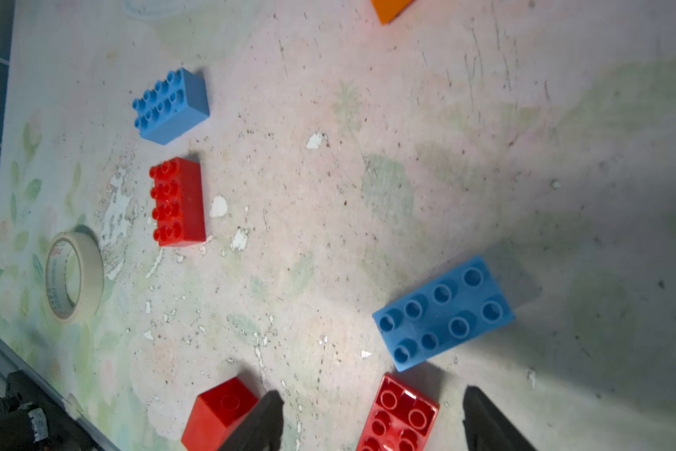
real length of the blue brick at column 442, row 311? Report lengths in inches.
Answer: 2.5 in
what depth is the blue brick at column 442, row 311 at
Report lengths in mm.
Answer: 133 mm
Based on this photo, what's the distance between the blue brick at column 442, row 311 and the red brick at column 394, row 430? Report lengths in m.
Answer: 0.065 m
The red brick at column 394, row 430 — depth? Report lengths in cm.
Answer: 14.1 cm
